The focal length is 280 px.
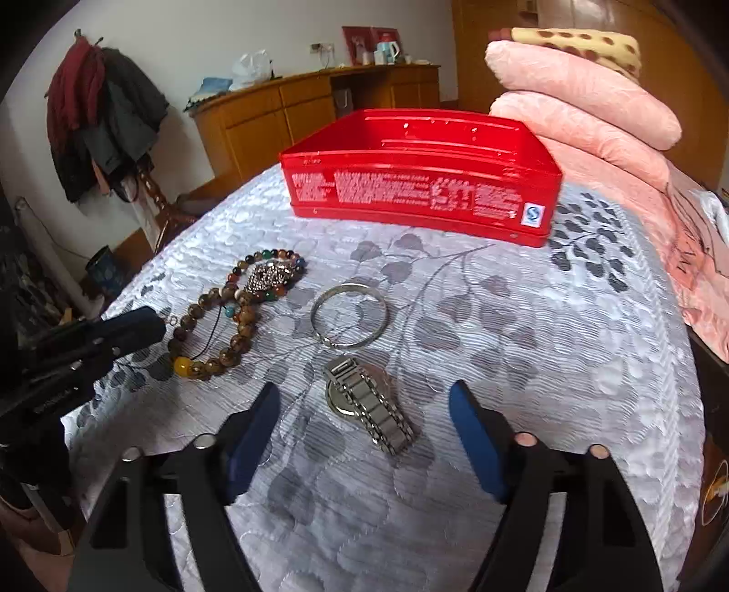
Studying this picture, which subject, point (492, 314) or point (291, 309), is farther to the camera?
point (291, 309)

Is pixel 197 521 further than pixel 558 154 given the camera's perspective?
No

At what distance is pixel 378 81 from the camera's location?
166.0 centimetres

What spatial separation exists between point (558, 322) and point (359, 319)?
0.130 metres

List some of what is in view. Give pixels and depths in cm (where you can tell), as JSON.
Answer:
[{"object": "open red tin box", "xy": [423, 191], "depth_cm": 20.1}, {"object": "watch", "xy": [368, 408], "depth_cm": 11.8}, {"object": "bracelets", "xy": [219, 328]}, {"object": "bangle", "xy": [350, 315]}]

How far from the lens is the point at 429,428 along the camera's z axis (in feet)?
0.403

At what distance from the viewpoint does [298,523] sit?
3.84 inches

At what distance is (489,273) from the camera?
0.184 meters

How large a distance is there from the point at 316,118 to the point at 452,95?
8.903 feet

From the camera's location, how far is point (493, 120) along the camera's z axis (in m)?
0.291

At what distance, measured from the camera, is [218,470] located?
6.1 centimetres

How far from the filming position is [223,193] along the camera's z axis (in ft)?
5.333

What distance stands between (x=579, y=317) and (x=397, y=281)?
13.1 centimetres

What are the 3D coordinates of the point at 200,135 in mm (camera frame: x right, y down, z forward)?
(-1056, -1124, 1315)

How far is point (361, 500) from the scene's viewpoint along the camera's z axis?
104 mm

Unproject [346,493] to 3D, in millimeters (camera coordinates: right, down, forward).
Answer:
(-8, 83, 107)

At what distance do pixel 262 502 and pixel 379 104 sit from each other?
245.5cm
